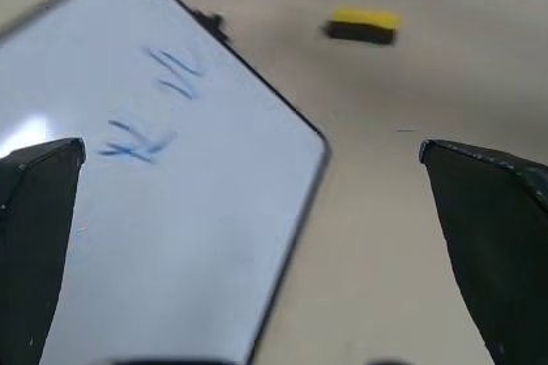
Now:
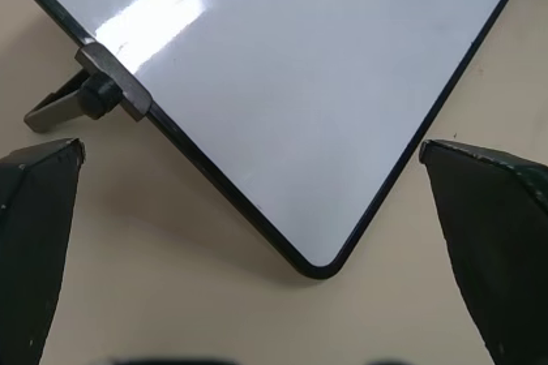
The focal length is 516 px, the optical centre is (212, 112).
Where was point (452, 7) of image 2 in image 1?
[251, 235]
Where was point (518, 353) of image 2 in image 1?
on the gripper
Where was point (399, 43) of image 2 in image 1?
[201, 289]
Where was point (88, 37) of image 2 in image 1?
out of view
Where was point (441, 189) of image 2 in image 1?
on the gripper
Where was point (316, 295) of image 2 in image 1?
out of view
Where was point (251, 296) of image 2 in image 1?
out of view
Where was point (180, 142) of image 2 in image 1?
out of view
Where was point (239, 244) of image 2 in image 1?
out of view
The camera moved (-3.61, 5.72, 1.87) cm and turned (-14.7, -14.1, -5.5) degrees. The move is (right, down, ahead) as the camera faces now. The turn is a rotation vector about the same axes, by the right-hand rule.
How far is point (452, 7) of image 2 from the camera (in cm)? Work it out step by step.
Match in image 1: (251, 235)
Lens distortion: small
Without the rotation = (251, 235) rotated by (14.7, 14.1, 5.5) degrees = (375, 112)
Parallax in y = 112 - 7 = 105 px
Pixels from centre = 112 - 112 = 0 px
Depth = (focal length · move down - pixels from centre · move ahead) / parallax = (516 · 5.72 - 0 · 1.87) / 105 = (2951.52 - 0) / 105 = 2951.52 / 105 = 28.1 cm
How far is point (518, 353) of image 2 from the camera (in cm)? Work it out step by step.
Match in image 1: it moves with the camera, so can't triangulate
Depth ≈ 7.2 cm
